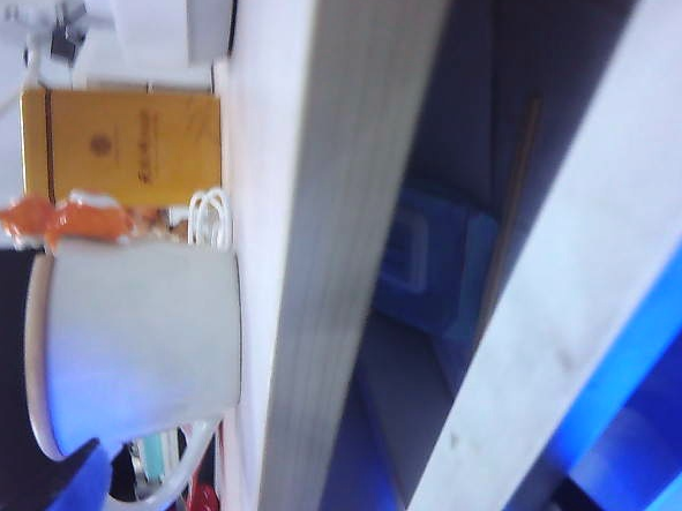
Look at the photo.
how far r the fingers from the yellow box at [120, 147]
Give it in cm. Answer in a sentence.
I estimate 33.7 cm.
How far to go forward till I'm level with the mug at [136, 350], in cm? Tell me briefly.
9.3 cm.
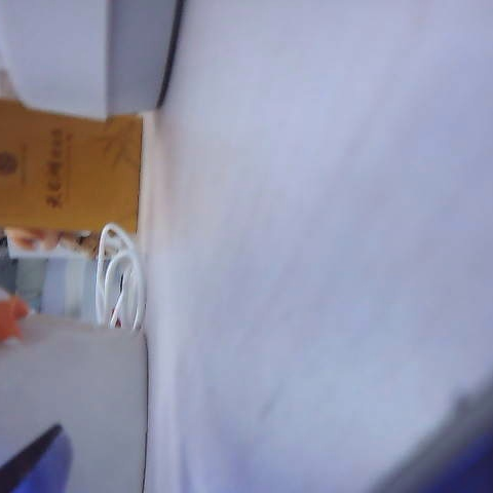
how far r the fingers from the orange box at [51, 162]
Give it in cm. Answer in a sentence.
I estimate 27.3 cm.
